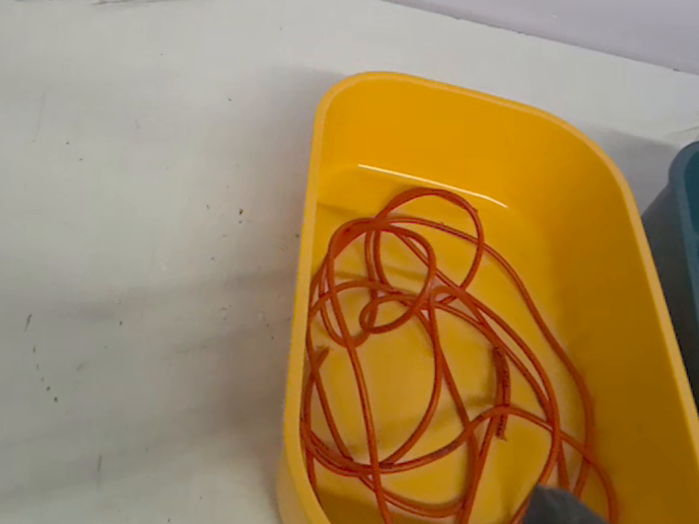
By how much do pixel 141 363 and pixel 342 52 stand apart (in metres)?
0.263

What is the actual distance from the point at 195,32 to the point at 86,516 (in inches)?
11.67

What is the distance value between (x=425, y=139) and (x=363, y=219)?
58 mm

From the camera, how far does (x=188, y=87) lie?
1.386 ft

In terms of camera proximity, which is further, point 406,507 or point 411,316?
point 411,316

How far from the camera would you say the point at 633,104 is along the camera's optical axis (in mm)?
545

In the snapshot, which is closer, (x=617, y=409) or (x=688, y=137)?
(x=617, y=409)

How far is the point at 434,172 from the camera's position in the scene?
42.9 centimetres

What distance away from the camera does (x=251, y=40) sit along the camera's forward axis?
0.463 meters

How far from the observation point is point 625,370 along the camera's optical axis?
0.358 m

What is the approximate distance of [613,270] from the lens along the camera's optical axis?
380 millimetres

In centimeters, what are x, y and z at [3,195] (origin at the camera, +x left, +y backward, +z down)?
(18.6, -34.0, -3.2)

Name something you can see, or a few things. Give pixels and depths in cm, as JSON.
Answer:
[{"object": "yellow tray", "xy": [444, 132], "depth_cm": 41.0}, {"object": "table", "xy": [74, 174], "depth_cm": 36.2}]

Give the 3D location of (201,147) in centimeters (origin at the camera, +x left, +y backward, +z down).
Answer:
(8.9, -39.9, -6.4)

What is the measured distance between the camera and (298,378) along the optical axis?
27.2cm

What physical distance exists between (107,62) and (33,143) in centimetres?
8.0

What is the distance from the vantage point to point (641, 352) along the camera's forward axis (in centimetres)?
35.1

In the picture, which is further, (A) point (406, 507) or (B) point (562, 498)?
(A) point (406, 507)
